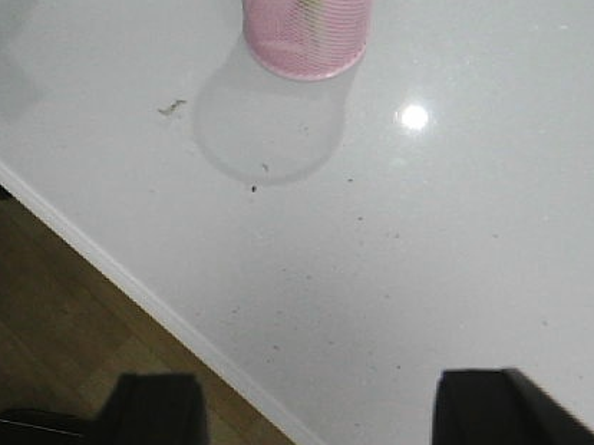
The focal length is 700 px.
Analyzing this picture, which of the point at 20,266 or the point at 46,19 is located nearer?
the point at 46,19

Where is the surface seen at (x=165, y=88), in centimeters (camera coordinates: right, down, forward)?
(-8.2, -8.3, 44.2)

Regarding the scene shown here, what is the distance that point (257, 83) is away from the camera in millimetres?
444

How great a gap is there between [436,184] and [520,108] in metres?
0.076

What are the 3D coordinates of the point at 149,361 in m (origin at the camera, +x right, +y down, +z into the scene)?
(-0.236, 0.222, 1.135)

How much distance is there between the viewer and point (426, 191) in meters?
0.417

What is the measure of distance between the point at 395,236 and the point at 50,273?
3.001ft

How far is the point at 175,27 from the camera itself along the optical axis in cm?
45.9

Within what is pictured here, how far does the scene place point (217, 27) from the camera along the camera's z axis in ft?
1.508

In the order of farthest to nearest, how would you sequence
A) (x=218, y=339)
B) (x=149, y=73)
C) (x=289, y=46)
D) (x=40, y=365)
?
(x=40, y=365) > (x=149, y=73) > (x=289, y=46) > (x=218, y=339)

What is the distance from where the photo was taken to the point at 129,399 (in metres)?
0.099

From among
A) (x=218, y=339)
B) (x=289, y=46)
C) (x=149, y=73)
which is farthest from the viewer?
(x=149, y=73)

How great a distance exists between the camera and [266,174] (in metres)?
0.420

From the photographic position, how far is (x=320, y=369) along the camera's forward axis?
0.377m

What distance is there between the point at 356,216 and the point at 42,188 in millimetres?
184

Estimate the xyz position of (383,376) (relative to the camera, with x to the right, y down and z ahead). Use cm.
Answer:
(4.6, 8.2, 37.6)

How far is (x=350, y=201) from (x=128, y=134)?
0.141m

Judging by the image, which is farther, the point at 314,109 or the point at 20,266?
the point at 20,266

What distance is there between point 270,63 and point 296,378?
0.194m

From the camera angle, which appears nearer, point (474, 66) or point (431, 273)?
point (431, 273)

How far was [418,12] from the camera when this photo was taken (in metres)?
0.466

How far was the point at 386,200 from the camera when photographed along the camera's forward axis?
0.415 meters

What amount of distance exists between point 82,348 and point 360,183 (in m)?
0.849
